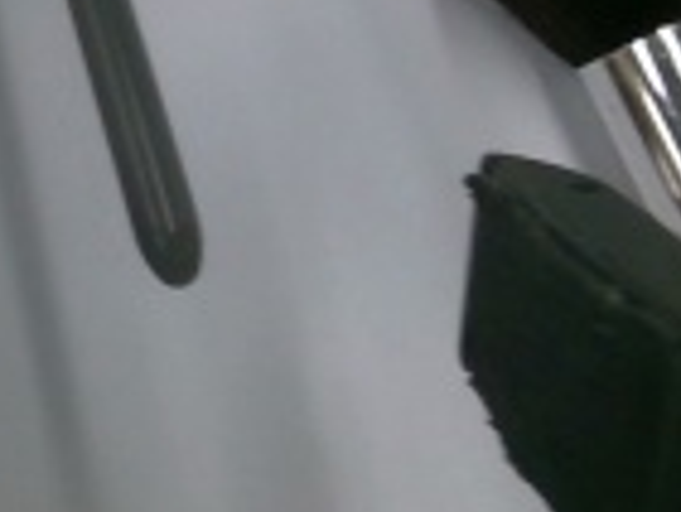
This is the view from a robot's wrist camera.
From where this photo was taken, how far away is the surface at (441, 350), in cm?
It's 18.1 cm away.

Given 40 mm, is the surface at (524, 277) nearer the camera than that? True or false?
False.

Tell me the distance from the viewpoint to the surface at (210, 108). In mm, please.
I'd say 177 mm.

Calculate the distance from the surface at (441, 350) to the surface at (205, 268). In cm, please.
My estimate is 4.1 cm.

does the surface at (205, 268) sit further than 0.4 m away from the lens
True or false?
False.

